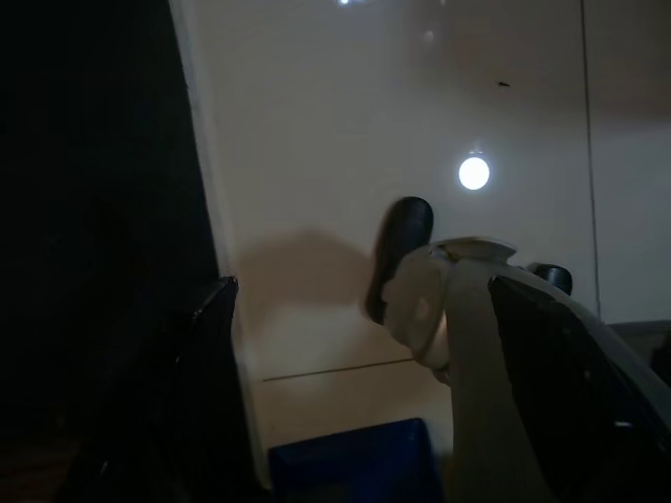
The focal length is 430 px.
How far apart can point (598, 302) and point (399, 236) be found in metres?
0.34

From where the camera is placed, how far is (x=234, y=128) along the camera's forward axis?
62.6 centimetres

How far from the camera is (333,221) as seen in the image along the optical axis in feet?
2.12

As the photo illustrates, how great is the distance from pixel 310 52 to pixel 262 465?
663 mm

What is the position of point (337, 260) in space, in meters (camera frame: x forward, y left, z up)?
(0.658, 0.002, -0.017)

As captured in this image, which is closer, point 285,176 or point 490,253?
point 490,253

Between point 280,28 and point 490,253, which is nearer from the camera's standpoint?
point 490,253

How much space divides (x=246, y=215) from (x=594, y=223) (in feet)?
1.75

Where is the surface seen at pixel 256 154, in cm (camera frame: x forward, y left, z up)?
(63.2, 12.2, 14.1)

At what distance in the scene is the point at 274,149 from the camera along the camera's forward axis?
2.069 ft

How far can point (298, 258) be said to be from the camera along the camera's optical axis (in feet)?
2.16

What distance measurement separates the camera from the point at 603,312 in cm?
67.0

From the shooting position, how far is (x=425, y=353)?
298 millimetres

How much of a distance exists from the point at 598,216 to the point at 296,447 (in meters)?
0.61

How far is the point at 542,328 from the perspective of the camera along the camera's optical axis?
8.5 centimetres

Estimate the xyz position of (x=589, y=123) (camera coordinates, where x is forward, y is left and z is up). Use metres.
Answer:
(0.623, -0.372, 0.187)

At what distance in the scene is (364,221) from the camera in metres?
0.65

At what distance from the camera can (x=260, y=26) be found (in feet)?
1.97

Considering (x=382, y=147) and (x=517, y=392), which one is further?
(x=382, y=147)

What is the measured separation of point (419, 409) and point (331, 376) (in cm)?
15.7

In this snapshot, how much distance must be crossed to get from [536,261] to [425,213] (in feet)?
0.65

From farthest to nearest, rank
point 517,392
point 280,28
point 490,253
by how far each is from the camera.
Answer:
point 280,28, point 490,253, point 517,392

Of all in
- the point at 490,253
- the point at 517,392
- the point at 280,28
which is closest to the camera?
the point at 517,392
